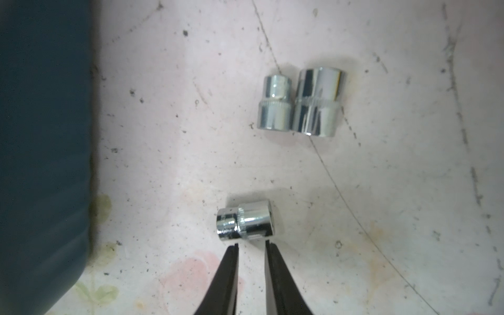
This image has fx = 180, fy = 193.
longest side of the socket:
1.2 in
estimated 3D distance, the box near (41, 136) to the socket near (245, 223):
3.8 in
